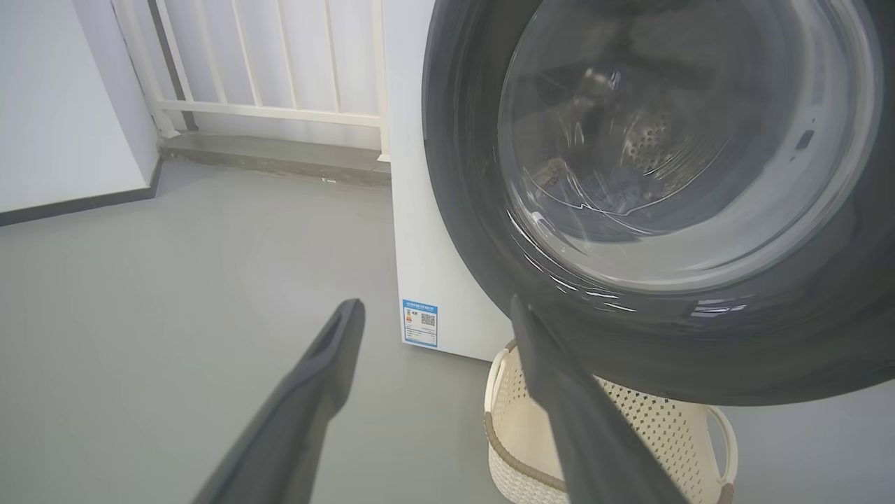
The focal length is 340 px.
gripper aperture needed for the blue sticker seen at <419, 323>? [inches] Approximately 2.8 in.
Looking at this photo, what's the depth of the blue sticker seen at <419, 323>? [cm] Approximately 64.9 cm.
